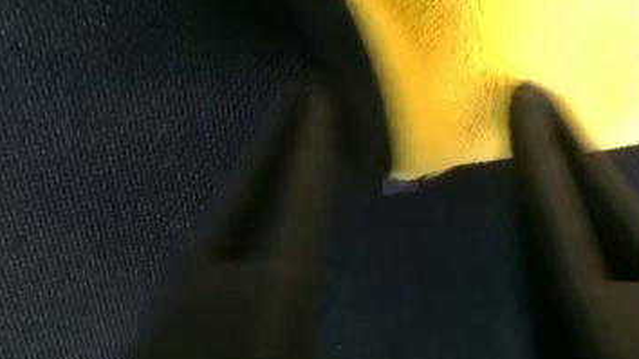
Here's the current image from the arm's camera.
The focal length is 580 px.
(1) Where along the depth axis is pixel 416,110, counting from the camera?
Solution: 150 mm
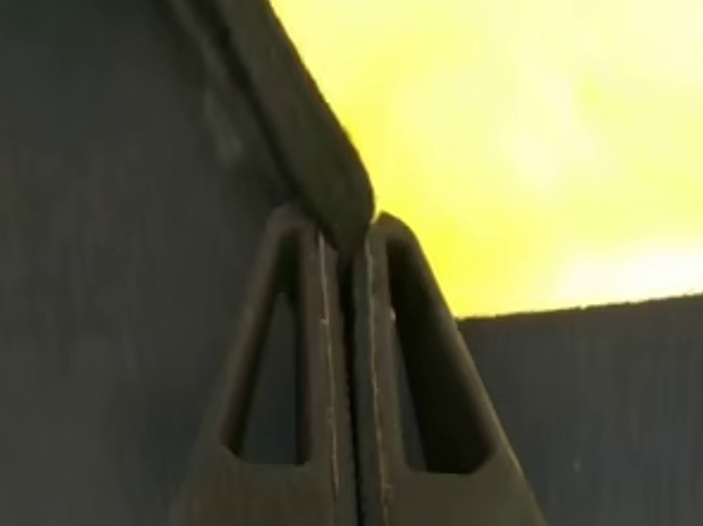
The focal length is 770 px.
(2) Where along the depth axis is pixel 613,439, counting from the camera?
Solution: 324 mm
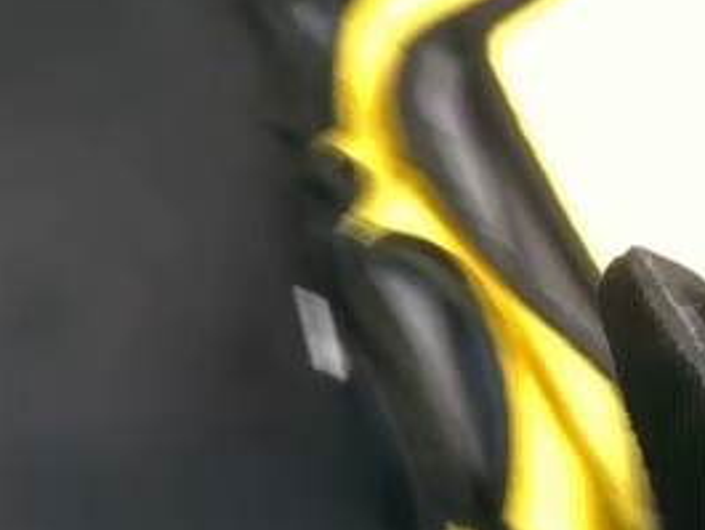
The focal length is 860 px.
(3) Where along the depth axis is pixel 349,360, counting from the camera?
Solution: 243 mm
